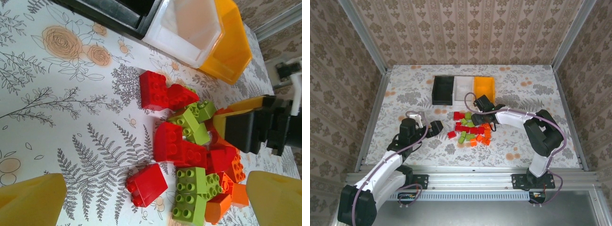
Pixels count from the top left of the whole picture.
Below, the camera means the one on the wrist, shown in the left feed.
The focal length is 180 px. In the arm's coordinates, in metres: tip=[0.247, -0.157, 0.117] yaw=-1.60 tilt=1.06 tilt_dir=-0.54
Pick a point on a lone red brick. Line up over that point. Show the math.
Lone red brick: at (147, 184)
Going straight down, the gripper lands at: (80, 186)
Error right in the picture ~ 0.065 m
Error up in the picture ~ 0.003 m
Picture right, in the arm's axes = (cos(yaw), sin(yaw)) = (cos(-1.60), sin(-1.60)) = (-0.029, -1.000)
Picture up, in the arm's axes = (-sin(yaw), cos(yaw)) = (1.000, -0.029)
Move = error right * picture right + error up * picture up = 0.065 * (-0.029, -1.000) + 0.003 * (1.000, -0.029) = (0.001, -0.065) m
New position = tip + move = (0.247, -0.157) + (0.001, -0.065) = (0.248, -0.222) m
Length of the move = sqrt(0.001**2 + (-0.065)**2) = 0.065 m
Lined up already (within 0.02 m)? 0.065 >= 0.02, so no
